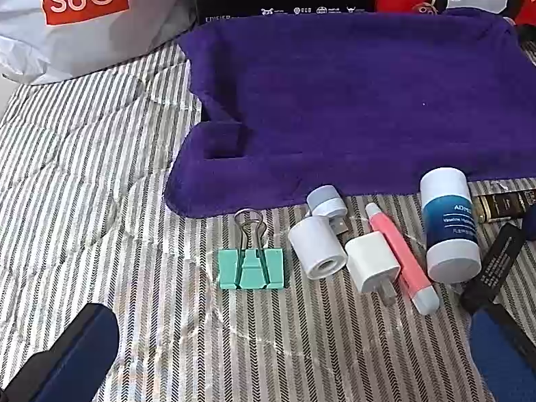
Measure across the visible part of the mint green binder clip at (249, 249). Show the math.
Actual size ≈ 4.1 cm
Edge pixels: (218, 251), (279, 248)
Apparent size = √((279 - 218)² + (251 - 248)²) = 61 px
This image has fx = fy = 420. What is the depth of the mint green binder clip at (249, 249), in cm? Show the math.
Distance from the camera = focal length × actual size / apparent size = 420 × 4.1 / 61 = 28.2 cm
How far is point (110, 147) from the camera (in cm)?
34.5
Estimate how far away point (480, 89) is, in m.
0.392
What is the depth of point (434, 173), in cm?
28.5
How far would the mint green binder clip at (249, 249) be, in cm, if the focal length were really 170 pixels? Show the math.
Distance from the camera = focal length × actual size / apparent size = 170 × 4.1 / 61 = 11.4 cm
